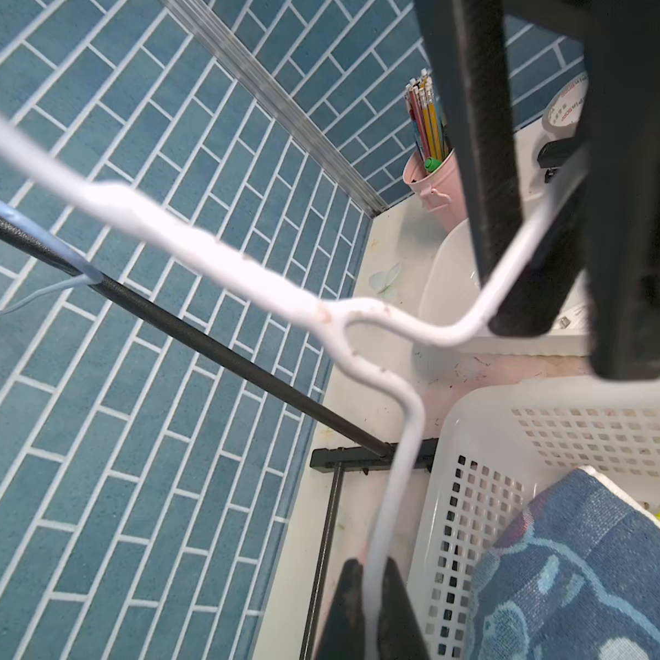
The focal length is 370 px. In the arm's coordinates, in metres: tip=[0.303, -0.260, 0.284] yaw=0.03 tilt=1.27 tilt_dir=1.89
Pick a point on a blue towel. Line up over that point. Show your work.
Blue towel: at (592, 583)
Spot straight below the gripper: (611, 625)
Gap right in the picture ≈ -0.004 m
Gap up in the picture ≈ 0.020 m
Picture right, in the arm's axes = (cos(yaw), sin(yaw)) = (cos(0.03), sin(0.03)) = (1.000, 0.030)
Picture up, in the arm's axes = (-sin(yaw), cos(yaw)) = (-0.030, 1.000)
Move = gap right × picture right + gap up × picture up = -0.004 × (1.000, 0.030) + 0.020 × (-0.030, 1.000) = (-0.005, 0.020) m
Target = tip + move = (0.303, -0.260) + (-0.005, 0.020) = (0.298, -0.240) m
Length of the move = √((-0.005)² + 0.020²) = 0.021 m
Already lined up (within 0.02 m)? 0.021 ≥ 0.02, so no
